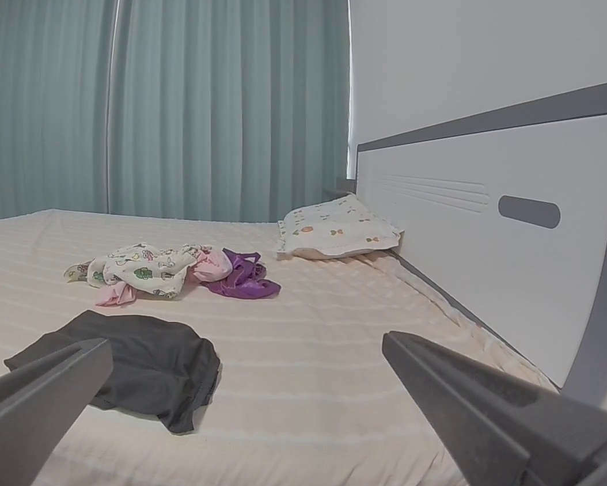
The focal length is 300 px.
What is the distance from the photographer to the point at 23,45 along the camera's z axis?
140.7 centimetres

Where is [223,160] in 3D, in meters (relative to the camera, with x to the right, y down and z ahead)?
(-0.528, -0.542, 1.885)

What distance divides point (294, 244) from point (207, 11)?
1.768 m

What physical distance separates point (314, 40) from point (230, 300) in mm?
1826

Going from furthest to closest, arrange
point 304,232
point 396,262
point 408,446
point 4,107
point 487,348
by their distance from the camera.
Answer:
point 4,107
point 304,232
point 396,262
point 487,348
point 408,446

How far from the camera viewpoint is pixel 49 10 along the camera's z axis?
53.76 inches

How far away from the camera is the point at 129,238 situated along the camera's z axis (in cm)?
115.0

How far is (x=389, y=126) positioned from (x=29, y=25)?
2.898m

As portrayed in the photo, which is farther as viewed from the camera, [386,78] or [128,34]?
[128,34]

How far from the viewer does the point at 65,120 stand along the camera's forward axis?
1.648 m

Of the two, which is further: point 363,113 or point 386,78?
point 363,113

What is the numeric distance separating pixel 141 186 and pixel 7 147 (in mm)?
1368

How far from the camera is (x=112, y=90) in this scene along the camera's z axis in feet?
5.377

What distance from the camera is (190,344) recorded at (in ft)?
1.554

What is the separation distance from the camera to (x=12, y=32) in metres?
1.349

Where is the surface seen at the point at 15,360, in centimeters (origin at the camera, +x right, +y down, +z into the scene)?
(-43.0, 20.9, 32.1)

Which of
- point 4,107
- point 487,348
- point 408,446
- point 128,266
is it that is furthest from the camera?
point 4,107

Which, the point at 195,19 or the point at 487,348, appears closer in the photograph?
the point at 487,348

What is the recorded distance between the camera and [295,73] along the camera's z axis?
178.8cm

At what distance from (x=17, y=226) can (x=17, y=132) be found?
1322mm

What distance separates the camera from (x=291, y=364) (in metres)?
0.503

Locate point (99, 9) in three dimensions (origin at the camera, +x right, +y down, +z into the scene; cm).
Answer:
(-146.2, -172.7, 144.9)

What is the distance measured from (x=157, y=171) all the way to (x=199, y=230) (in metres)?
0.792
